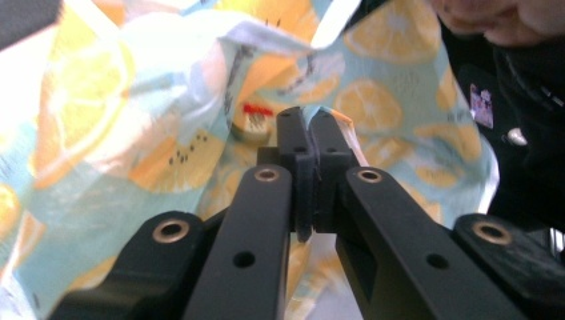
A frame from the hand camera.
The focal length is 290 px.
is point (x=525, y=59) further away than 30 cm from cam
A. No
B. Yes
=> A
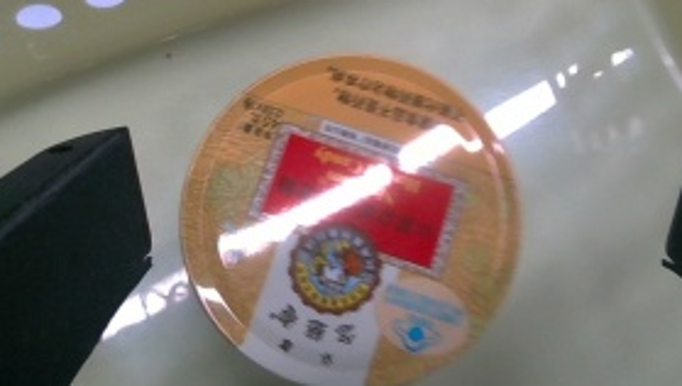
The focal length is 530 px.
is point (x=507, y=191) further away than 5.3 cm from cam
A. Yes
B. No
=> A
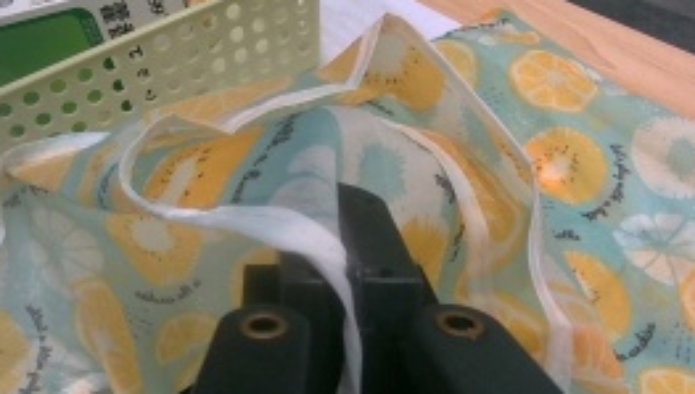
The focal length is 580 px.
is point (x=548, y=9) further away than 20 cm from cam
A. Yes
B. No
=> A
